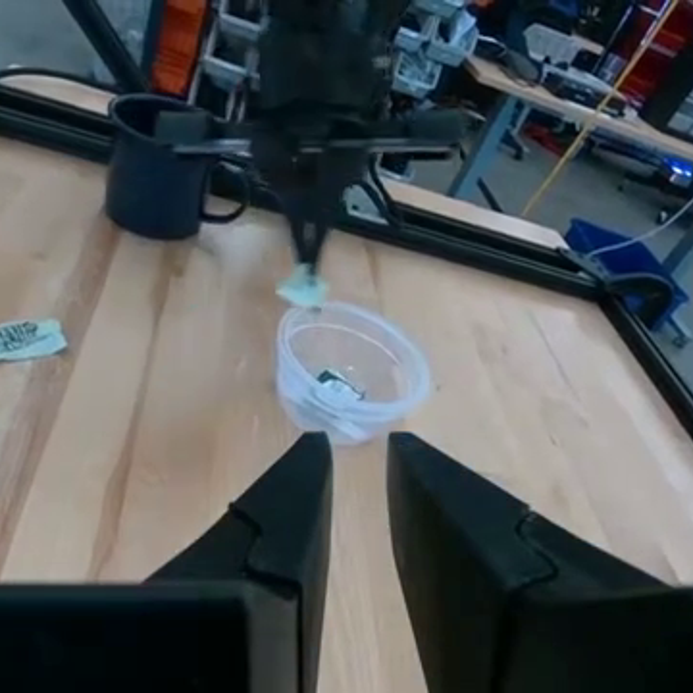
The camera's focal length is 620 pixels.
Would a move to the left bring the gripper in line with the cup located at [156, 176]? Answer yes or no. yes
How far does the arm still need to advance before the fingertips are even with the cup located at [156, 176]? 41.6 centimetres
